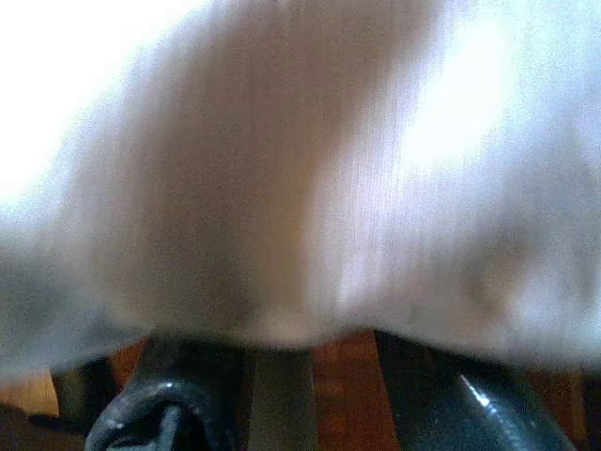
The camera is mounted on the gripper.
**I'd like the distance from the camera to point (408, 187).**
5.5 cm

**Distance of point (449, 421) from the lens?**
6.0 cm

**dist point (408, 187) to point (480, 411)?**
3.5 cm

**Let me know whether point (98, 317) is farther from the camera than 3 cm.**
Yes

**From the camera, how far is point (432, 381)?**
6.3 cm

